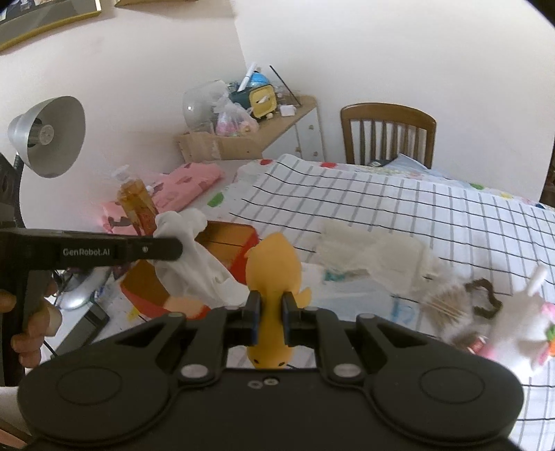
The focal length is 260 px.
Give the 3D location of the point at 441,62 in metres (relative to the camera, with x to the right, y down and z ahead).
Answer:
(0.727, -0.752, 0.743)

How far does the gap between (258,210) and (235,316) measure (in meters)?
0.468

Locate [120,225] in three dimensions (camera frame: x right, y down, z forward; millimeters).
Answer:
(-409, -31, 606)

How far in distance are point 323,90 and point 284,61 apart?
0.816 feet

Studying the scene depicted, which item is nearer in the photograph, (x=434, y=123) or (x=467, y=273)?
(x=467, y=273)

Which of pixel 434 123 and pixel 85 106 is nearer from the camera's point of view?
pixel 85 106

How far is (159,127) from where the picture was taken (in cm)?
81.5

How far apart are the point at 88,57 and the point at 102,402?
0.912m

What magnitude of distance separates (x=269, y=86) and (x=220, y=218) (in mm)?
765

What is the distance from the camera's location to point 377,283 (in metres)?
0.308

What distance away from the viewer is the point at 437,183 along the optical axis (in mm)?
497

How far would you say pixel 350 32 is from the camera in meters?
0.844

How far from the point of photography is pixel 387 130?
104.5 centimetres

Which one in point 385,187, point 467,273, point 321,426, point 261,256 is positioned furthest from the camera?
point 385,187

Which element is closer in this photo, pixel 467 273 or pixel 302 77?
pixel 467 273

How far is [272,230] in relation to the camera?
19.49 inches

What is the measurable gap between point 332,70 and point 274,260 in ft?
3.957

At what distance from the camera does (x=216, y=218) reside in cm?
56.9

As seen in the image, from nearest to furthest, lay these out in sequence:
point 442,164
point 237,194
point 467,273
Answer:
point 467,273, point 237,194, point 442,164

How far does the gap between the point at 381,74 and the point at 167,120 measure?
0.935 metres

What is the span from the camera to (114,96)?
2.050 ft

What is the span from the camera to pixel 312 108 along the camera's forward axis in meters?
1.086

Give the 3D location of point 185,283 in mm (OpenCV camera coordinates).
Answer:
(-83, 44, 233)
